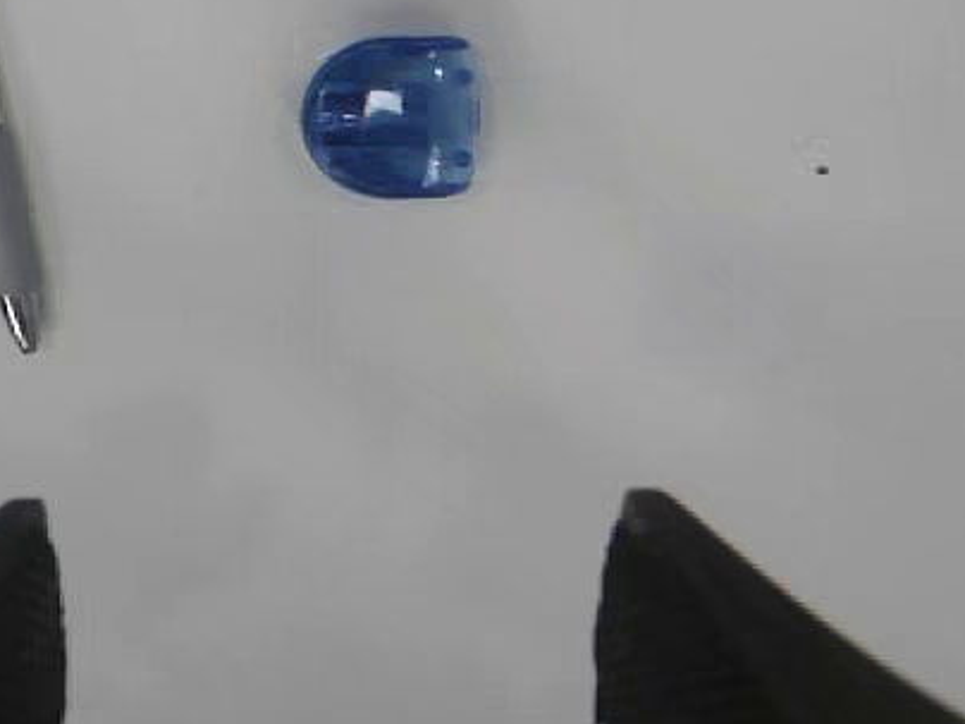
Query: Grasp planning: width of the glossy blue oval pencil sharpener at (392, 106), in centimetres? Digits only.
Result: 4.0
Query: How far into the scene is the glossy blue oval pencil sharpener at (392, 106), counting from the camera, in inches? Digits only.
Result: 10.2
